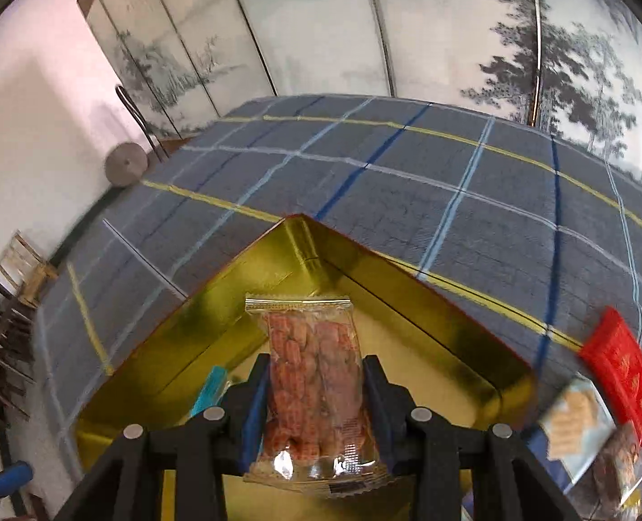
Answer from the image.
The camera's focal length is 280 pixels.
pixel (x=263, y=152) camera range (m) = 0.33
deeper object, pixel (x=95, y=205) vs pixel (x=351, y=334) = pixel (x=95, y=205)
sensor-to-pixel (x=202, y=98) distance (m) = 1.34
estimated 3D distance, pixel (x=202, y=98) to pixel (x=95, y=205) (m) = 1.96
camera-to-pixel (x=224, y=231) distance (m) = 0.25
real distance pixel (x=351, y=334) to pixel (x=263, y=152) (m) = 0.29
